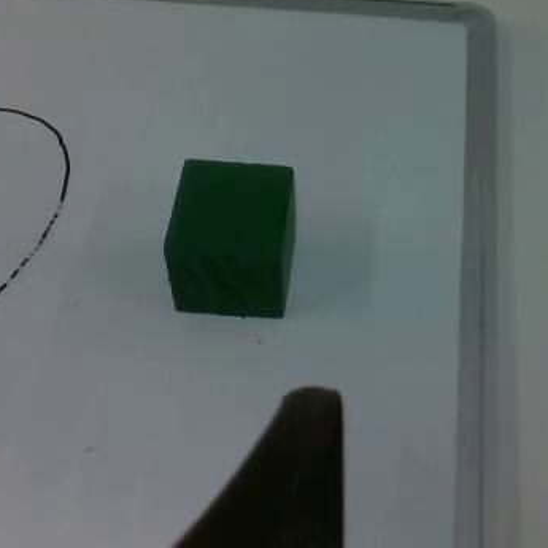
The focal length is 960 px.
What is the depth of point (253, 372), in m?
0.416
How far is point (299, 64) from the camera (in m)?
0.544
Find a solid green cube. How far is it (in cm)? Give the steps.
Location: (232, 237)
Endpoints: (224, 315), (235, 162)
Apparent span = √((235 − 224)² + (315 − 162)²) = 153 px
Actual span ≈ 6.9 cm
Distance from the camera = focal length × actual span ÷ apparent span = 960 × 6.9 ÷ 153 = 43.3 cm
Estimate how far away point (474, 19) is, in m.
0.573
